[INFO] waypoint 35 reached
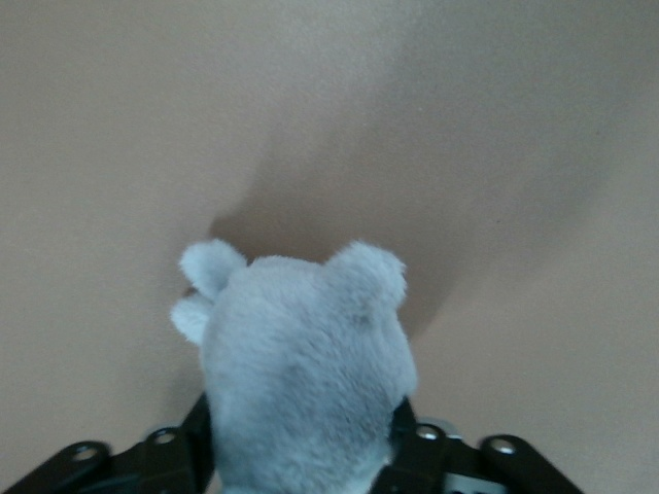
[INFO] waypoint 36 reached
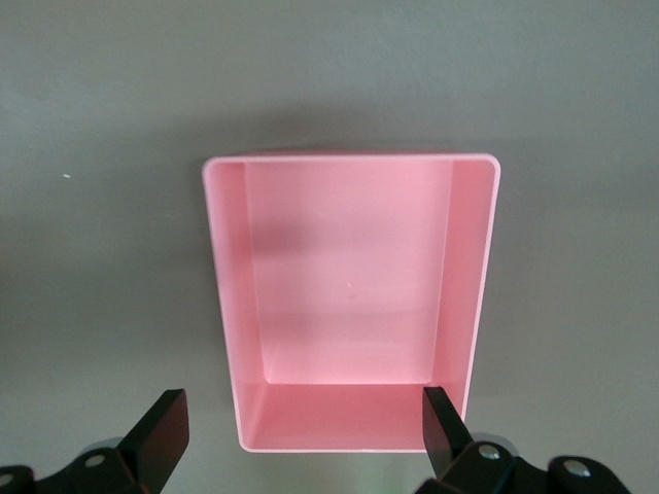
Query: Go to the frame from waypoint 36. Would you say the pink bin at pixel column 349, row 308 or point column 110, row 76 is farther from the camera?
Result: the pink bin at pixel column 349, row 308
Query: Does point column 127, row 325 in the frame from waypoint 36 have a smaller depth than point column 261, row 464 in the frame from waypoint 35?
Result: no
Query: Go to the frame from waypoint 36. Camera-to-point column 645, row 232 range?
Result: 433mm
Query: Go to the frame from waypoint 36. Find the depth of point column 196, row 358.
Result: 507mm
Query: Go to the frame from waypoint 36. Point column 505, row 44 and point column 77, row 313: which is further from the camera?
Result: point column 77, row 313
